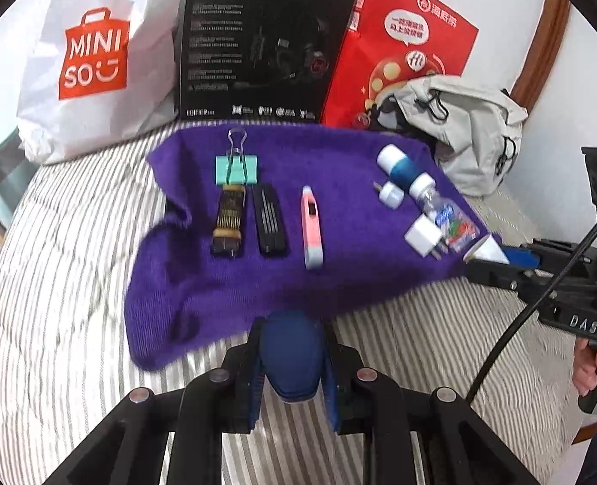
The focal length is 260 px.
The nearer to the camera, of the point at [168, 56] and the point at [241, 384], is the point at [241, 384].
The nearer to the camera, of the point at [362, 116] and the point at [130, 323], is the point at [130, 323].
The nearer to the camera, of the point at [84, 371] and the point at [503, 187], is the point at [84, 371].
